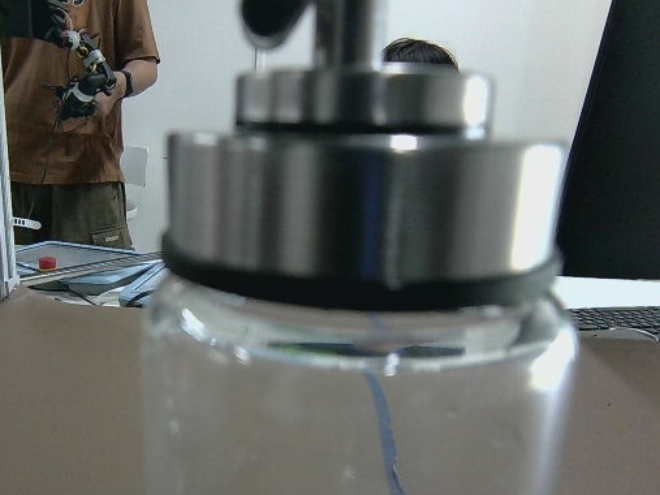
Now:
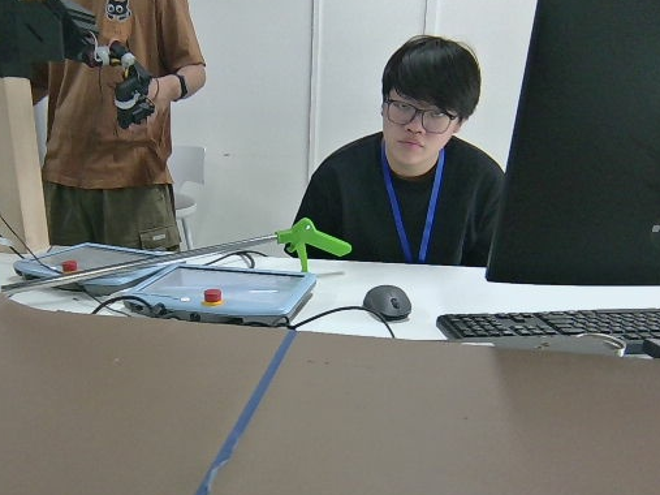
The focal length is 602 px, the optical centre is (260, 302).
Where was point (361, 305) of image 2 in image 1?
hidden
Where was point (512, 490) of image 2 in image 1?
out of view
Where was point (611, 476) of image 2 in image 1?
out of view
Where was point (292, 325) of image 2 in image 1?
hidden
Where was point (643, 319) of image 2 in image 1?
[644, 315]
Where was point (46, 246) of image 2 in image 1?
out of view
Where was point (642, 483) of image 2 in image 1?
out of view
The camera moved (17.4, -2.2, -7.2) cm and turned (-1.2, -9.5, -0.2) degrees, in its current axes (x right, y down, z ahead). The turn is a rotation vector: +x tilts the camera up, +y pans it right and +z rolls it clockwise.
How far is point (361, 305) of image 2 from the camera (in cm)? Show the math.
Match in image 1: hidden, so can't triangulate
Depth by eye: about 105.1 cm
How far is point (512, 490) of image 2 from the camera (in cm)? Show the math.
Match in image 1: out of view, so can't triangulate
Depth by eye: about 39.9 cm
